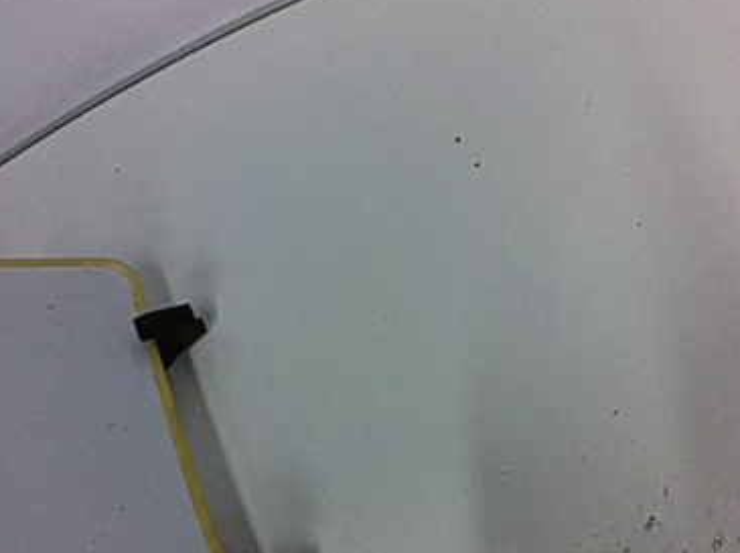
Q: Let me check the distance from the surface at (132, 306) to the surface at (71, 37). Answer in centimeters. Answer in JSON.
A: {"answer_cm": 34.8}
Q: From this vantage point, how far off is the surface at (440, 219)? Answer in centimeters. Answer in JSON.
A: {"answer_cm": 33.7}
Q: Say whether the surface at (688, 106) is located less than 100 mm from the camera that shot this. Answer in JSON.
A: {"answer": false}
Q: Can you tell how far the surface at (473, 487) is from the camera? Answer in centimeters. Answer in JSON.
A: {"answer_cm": 26.5}
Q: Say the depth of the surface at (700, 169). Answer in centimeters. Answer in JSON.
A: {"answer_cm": 28.5}
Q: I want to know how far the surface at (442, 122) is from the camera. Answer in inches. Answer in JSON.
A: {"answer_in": 14.5}
